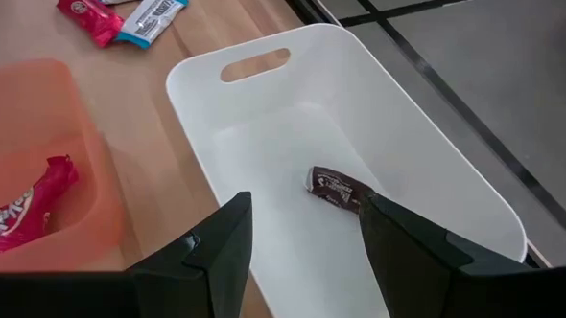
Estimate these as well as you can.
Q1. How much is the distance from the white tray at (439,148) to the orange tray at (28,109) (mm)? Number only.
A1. 279

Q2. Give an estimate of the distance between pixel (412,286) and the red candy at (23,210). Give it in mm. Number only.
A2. 224

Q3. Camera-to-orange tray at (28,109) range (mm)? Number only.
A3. 219

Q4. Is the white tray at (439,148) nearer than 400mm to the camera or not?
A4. yes

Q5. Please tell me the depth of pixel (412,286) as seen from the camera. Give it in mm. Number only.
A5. 75

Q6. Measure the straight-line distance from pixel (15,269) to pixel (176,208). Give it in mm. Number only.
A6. 94

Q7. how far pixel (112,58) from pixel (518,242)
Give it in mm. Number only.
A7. 344

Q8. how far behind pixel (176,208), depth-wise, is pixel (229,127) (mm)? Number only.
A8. 35

